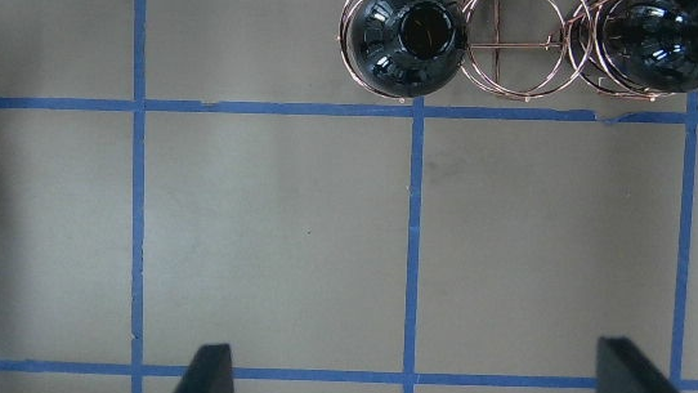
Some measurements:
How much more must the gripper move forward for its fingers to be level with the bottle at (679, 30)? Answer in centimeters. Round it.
18

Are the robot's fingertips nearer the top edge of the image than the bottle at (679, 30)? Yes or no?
no

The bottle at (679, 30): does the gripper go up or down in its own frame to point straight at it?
up

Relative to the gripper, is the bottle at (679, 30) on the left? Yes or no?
no

